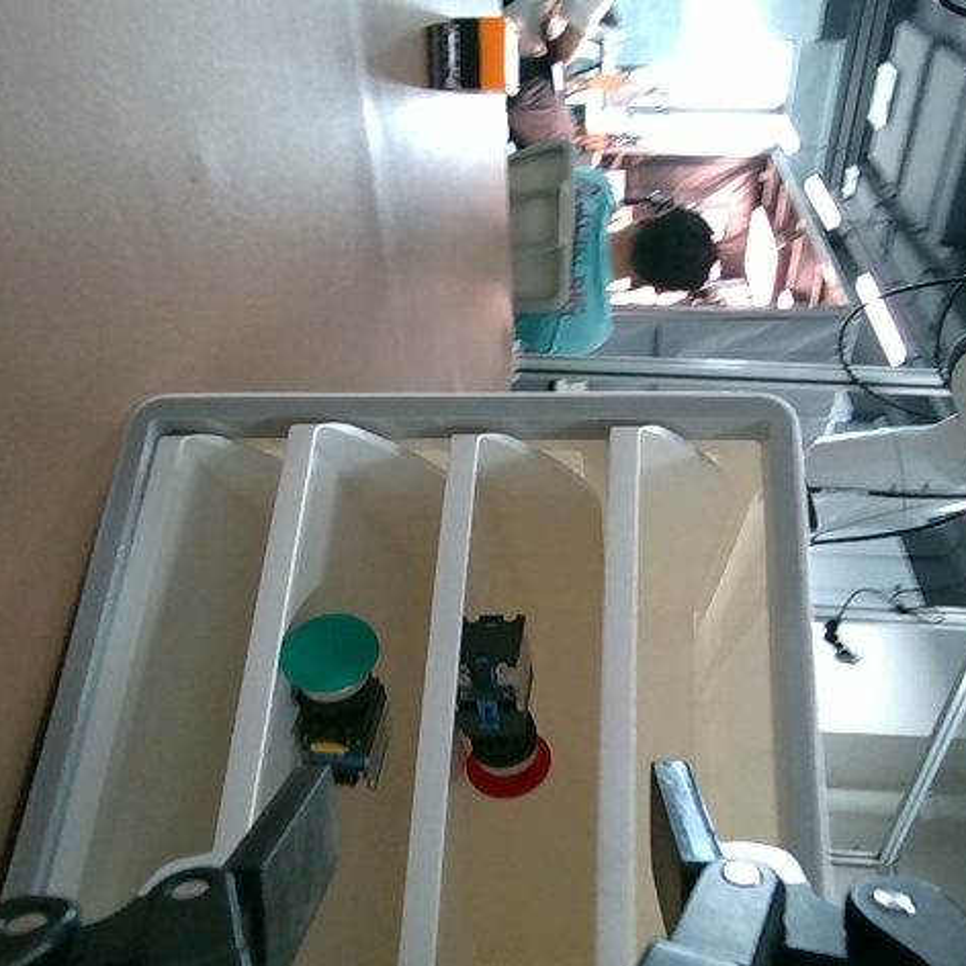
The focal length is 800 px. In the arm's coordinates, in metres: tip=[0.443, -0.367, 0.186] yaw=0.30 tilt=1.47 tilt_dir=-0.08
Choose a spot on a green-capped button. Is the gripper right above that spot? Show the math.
Green-capped button: at (332, 684)
Spot straight below the gripper: left of the picture
Offset right in the picture ≈ 0.115 m
Offset up in the picture ≈ -0.070 m
Picture right, in the arm's axes = (cos(yaw), sin(yaw)) = (cos(0.30), sin(0.30)) = (0.955, 0.296)
Picture up, in the arm's axes = (-sin(yaw), cos(yaw)) = (-0.296, 0.955)
Move = offset right · picture right + offset up · picture up = 0.115 · (0.955, 0.296) + (-0.070) · (-0.296, 0.955) = (0.131, -0.033) m
Goal = tip + move = (0.443, -0.367) + (0.131, -0.033) = (0.574, -0.400) m
Distance to move = √(0.131² + (-0.033)²) = 0.135 m
Lined up (within 0.02 m)? 0.135 ≥ 0.02, so no
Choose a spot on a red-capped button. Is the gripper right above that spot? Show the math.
Red-capped button: at (504, 715)
Spot straight below the gripper: left of the picture
Offset right in the picture ≈ 0.124 m
Offset up in the picture ≈ -0.090 m
Picture right, in the arm's axes = (cos(yaw), sin(yaw)) = (cos(0.30), sin(0.30)) = (0.955, 0.296)
Picture up, in the arm's axes = (-sin(yaw), cos(yaw)) = (-0.296, 0.955)
Move = offset right · picture right + offset up · picture up = 0.124 · (0.955, 0.296) + (-0.090) · (-0.296, 0.955) = (0.145, -0.049) m
Goal = tip + move = (0.443, -0.367) + (0.145, -0.049) = (0.588, -0.416) m
Distance to move = √(0.145² + (-0.049)²) = 0.153 m
Lined up (within 0.02 m)? 0.153 ≥ 0.02, so no
